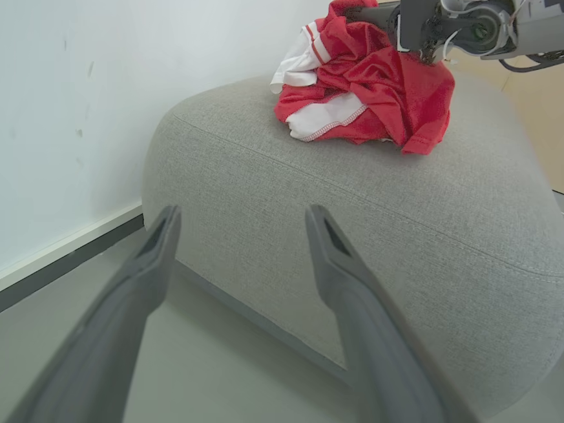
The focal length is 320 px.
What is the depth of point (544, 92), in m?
1.10
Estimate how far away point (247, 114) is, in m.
0.42
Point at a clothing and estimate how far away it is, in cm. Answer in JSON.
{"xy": [375, 88], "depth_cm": 34.1}
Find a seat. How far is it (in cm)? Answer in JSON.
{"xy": [441, 203], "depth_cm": 32.2}
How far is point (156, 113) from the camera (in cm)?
60.4
